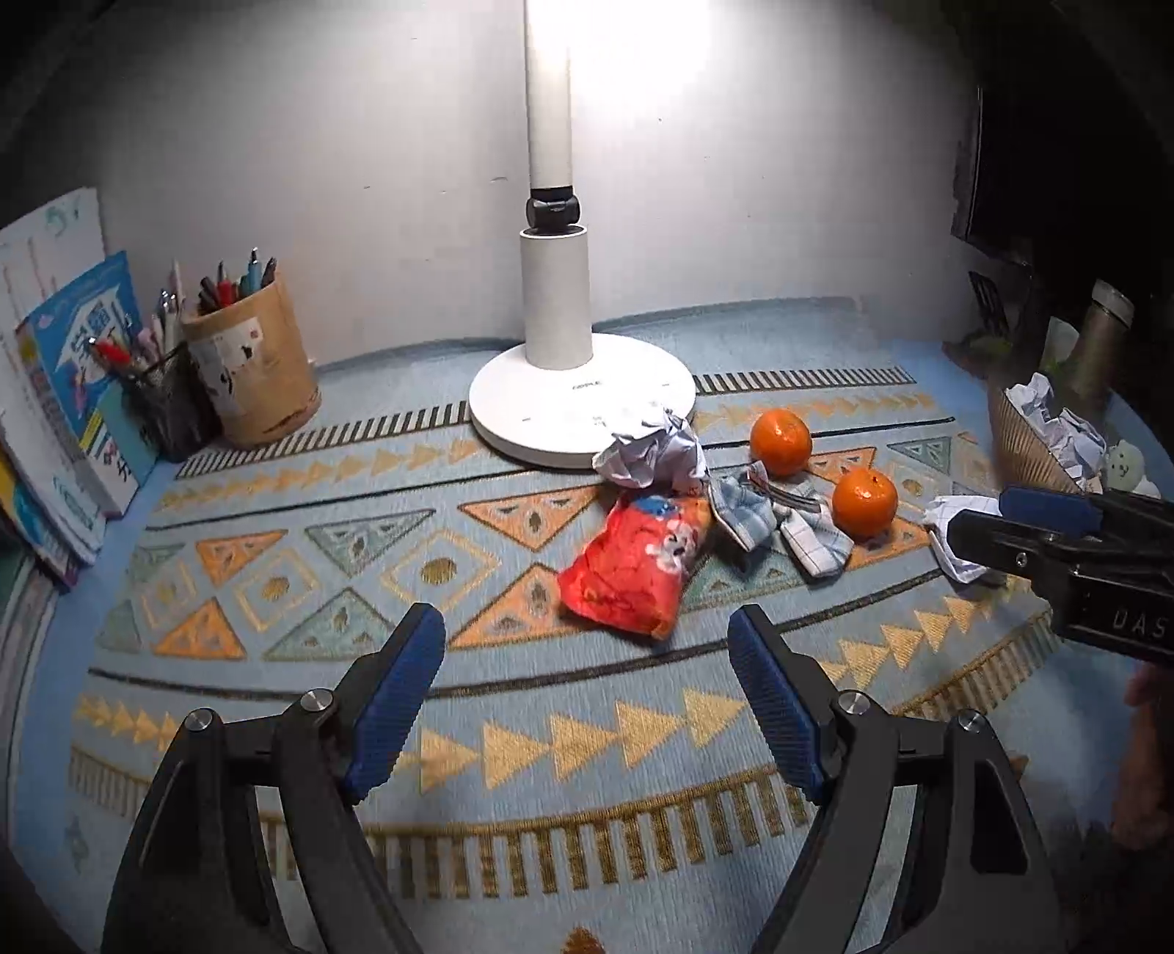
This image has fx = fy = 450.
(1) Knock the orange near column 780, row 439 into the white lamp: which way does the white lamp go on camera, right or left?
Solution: Left.
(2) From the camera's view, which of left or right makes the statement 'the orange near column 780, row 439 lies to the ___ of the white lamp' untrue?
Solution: Left.
